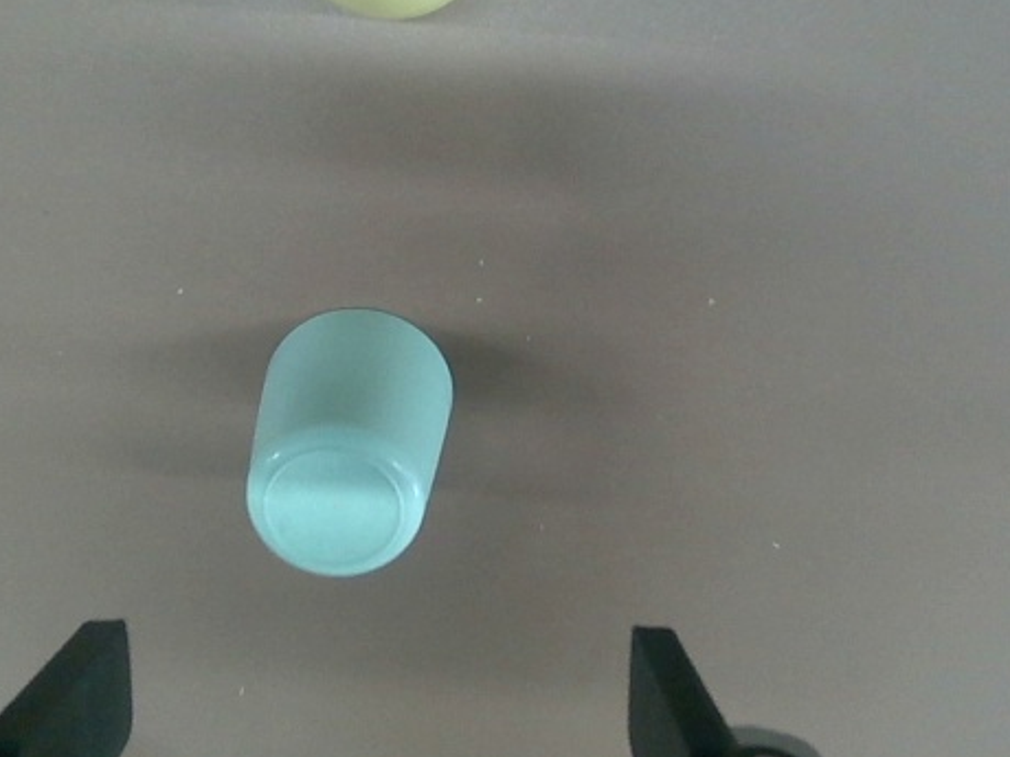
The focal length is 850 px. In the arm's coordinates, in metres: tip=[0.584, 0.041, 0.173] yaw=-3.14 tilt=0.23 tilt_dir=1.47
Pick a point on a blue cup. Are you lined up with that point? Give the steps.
Blue cup: at (358, 387)
Where the gripper would land: (420, 344)
Gap right in the picture ≈ -0.020 m
Gap up in the picture ≈ -0.001 m
Picture right, in the arm's axes = (cos(yaw), sin(yaw)) = (cos(-3.14), sin(-3.14)) = (-1.000, -0.002)
Picture up, in the arm's axes = (-sin(yaw), cos(yaw)) = (0.002, -1.000)
Move = gap right × picture right + gap up × picture up = -0.020 × (-1.000, -0.002) + (-0.001) × (0.002, -1.000) = (0.020, 0.001) m
New position = tip + move = (0.584, 0.041) + (0.020, 0.001) = (0.604, 0.042) m
Length of the move = √(0.020² + 0.001²) = 0.02002 m
Lined up (within 0.02 m)? 0.02002 ≥ 0.02, so no
